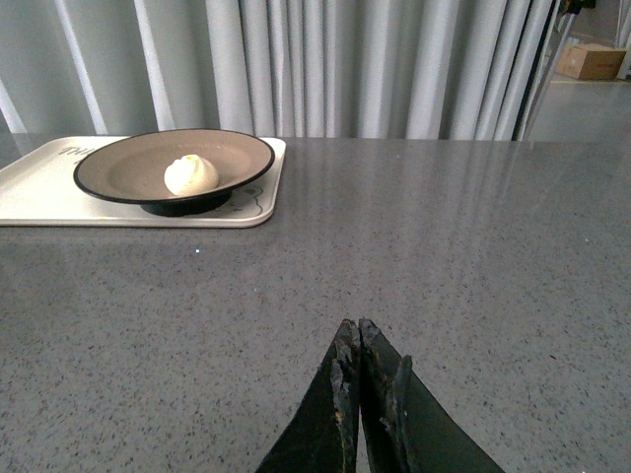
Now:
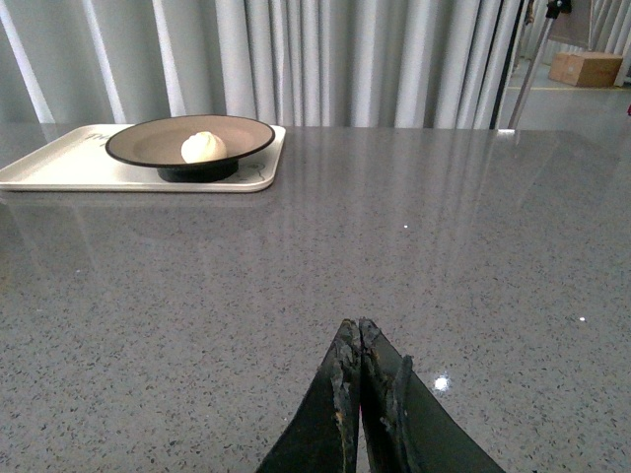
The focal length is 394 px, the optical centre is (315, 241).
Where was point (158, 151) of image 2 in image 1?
[138, 176]
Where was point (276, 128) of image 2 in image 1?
[275, 145]
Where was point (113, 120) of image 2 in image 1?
[93, 130]
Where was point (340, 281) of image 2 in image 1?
hidden
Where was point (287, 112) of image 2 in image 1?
[287, 121]
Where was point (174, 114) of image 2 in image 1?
[160, 124]
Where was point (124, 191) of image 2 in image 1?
[97, 226]
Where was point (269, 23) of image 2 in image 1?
[267, 21]
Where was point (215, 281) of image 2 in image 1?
[201, 365]
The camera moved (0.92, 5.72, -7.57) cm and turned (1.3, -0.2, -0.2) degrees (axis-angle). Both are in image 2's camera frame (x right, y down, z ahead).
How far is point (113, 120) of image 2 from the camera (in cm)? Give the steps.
In image 1: (93, 130)
Lens distortion: small
With the camera's turn undone = (93, 130) rotated by (-1.3, 0.2, 0.2) degrees = (97, 139)
Shift in y = 139 - 120 = 19 px
Pixels from centre = 139 - 241 = -102 px
Depth = (focal length * move down - pixels from centre * move ahead) / shift = (394 * 5.72 - (-102) * (-7.57)) / 19 = (2253.68 - 772.14) / 19 = 1481.54 / 19 = 78.0 cm
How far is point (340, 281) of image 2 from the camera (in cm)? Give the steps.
In image 1: hidden, so can't triangulate
Depth ≈ 34.8 cm
